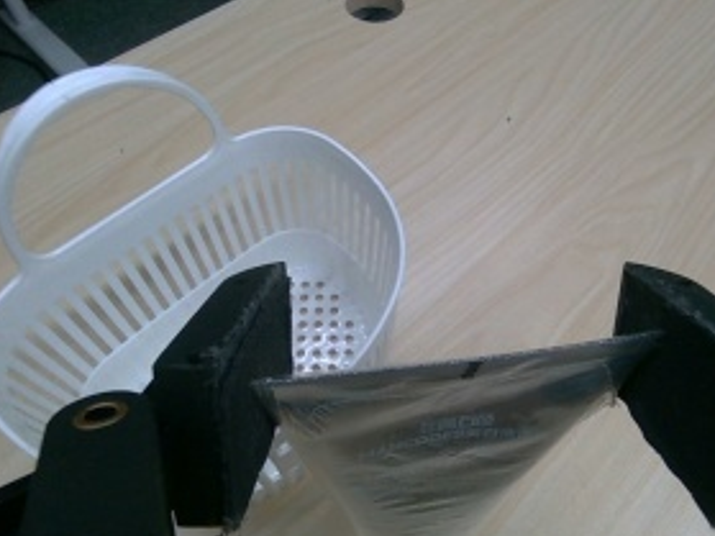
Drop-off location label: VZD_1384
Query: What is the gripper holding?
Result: A silvery packet or tube
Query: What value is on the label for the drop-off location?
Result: The drop-off location label reads VZD_1384.
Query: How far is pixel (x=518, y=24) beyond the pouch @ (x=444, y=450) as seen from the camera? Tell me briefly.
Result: The additional distance from the camera to pixel (x=518, y=24), beyond the pouch @ (x=444, y=450), is 37.6 centimetres.
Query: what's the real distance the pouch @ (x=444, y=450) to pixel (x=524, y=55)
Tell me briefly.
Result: The 3D distance between the pouch @ (x=444, y=450) and pixel (x=524, y=55) comes to 42.4 centimetres.
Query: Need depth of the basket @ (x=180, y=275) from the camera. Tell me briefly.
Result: The z-distance from the camera to the basket @ (x=180, y=275) is 27.5 centimetres.
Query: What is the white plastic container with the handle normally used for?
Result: It is normally used for storing or carrying small items.
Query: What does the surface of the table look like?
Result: It has a light wood-grain pattern.
